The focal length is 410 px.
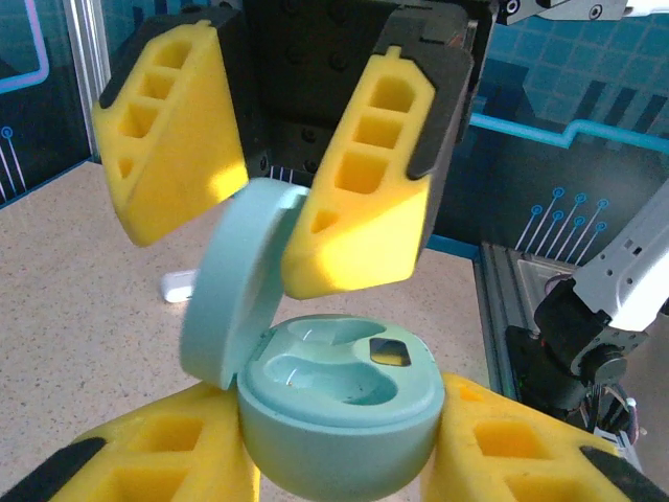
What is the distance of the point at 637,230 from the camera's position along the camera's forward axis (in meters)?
0.352

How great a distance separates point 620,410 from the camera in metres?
0.463

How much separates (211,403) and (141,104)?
0.080 metres

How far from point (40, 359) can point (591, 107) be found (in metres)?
0.757

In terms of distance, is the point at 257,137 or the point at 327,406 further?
the point at 257,137

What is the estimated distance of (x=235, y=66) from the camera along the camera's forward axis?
0.126 metres

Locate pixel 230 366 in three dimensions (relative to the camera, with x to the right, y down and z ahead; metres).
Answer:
(-0.018, 0.020, 0.072)

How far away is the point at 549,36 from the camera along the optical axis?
54.4 centimetres

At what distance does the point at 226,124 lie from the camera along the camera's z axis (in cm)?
12.8

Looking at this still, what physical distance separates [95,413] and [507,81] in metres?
0.651

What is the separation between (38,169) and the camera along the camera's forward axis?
65.3cm

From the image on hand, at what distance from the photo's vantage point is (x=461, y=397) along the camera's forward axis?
0.250ft

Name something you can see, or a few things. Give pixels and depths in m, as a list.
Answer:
- light blue charging case (335, 418): 0.061 m

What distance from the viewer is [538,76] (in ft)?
1.879

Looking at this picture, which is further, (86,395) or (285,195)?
(86,395)

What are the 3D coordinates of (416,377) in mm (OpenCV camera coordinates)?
(15, 23, 75)

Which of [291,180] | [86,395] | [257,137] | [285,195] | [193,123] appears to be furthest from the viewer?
[291,180]

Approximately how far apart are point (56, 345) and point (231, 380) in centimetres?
44.5
